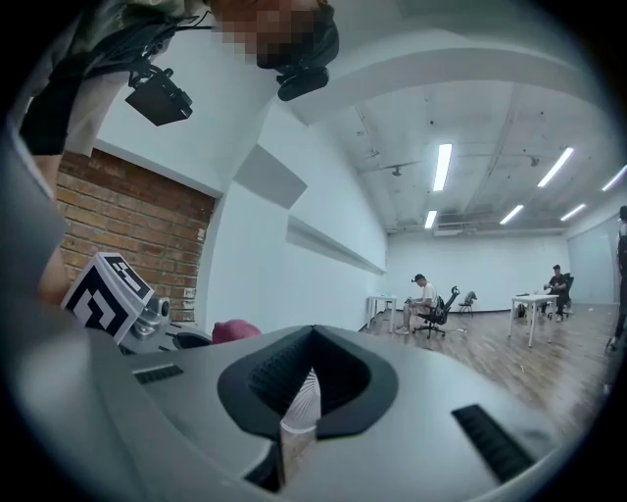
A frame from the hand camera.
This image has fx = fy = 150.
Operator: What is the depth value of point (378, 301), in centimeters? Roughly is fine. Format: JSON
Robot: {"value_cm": 391}
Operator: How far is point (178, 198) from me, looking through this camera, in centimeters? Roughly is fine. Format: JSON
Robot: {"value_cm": 56}
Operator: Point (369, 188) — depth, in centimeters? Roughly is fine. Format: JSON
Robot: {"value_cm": 305}
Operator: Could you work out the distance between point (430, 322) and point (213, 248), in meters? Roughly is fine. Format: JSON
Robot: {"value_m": 3.56}
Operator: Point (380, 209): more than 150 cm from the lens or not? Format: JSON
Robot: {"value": true}
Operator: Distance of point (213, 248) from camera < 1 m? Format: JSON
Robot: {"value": true}
